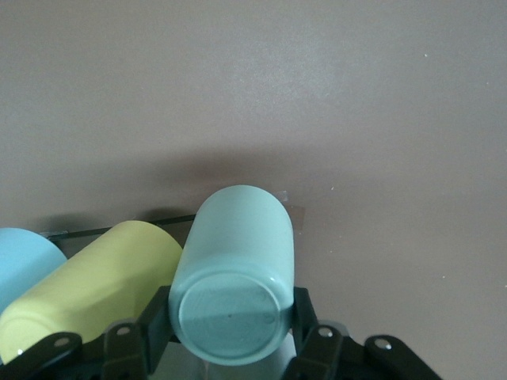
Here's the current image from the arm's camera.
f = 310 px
Roughly how long would you say the mint-green cup seen at [231, 296] is?
4.1 inches

need width of the mint-green cup seen at [231, 296]
2.1 inches

depth of the mint-green cup seen at [231, 296]
5.2 inches

